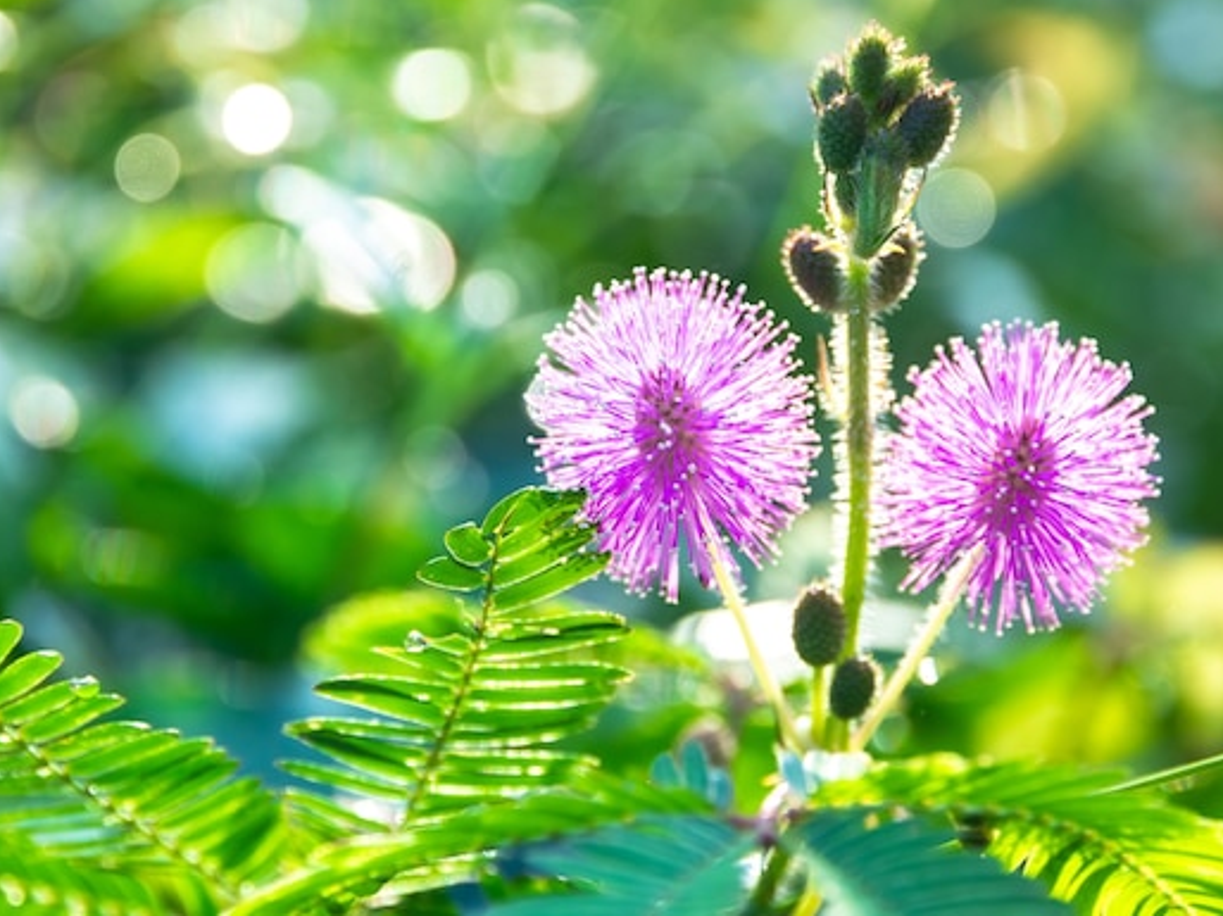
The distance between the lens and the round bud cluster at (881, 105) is 19.7 centimetres.
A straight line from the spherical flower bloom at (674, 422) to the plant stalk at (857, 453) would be 1.1 centimetres long.
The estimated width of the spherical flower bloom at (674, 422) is 1.7 centimetres.
